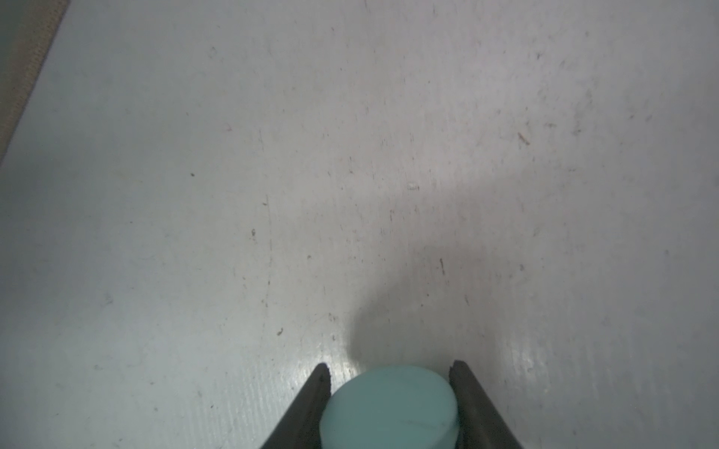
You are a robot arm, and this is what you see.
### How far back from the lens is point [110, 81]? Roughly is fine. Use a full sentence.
Point [110, 81] has a depth from the camera of 13 centimeters.

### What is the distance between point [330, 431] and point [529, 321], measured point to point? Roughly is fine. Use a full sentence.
The Euclidean distance from point [330, 431] to point [529, 321] measures 8 centimeters.

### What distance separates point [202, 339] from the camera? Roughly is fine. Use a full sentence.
Relative to the camera, point [202, 339] sits at a depth of 12 centimeters.

